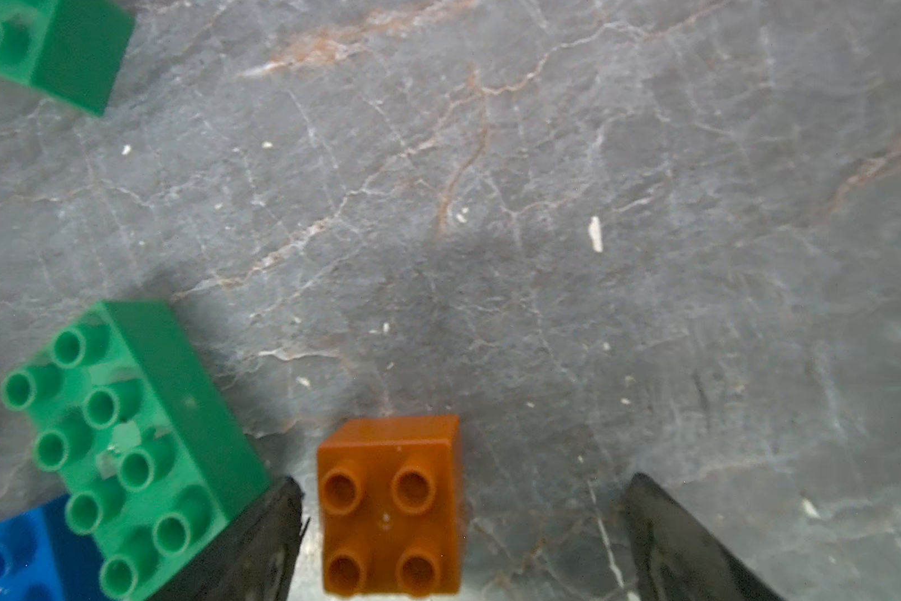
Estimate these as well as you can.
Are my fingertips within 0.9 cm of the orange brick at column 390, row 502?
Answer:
no
